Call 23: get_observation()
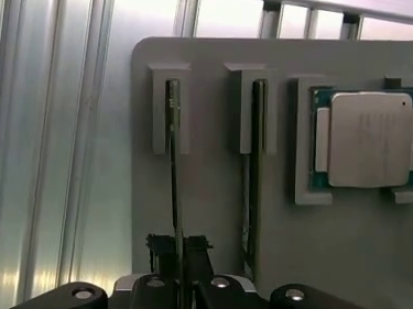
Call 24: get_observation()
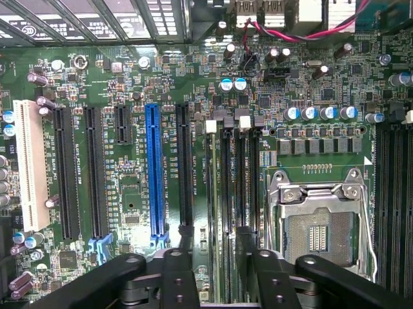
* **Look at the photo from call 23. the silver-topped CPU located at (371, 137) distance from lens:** 7.8 inches
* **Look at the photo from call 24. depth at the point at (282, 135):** 7.2 inches
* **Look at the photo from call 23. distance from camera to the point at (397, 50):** 8.3 inches
